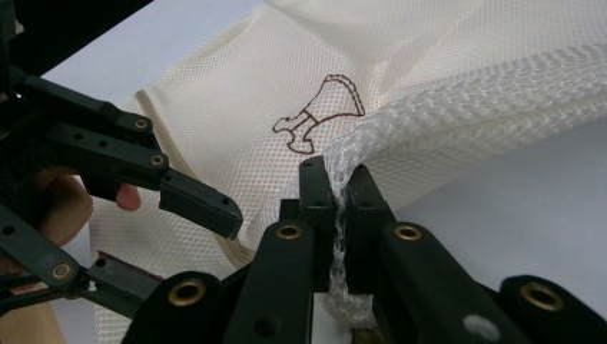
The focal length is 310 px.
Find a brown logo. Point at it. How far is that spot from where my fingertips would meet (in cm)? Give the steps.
Where the fingertips would meet: at (327, 189), depth ~ 11.2 cm
Brown logo: at (335, 102), depth ~ 24.8 cm
Forward = object depth - fingertip depth = 24.8 - 11.2 = 13.6 cm
Right of the fingertips ~ 1.7 cm
Down from the fingertips ~ -6.2 cm
Straight-line distance = sqrt(forward**2 + right**2 + down**2) = sqrt(13.6**2 + 1.7**2 + (-6.2)**2) = 15.0 cm
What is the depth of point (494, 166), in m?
0.205
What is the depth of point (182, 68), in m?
0.335
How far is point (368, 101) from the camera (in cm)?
24.7
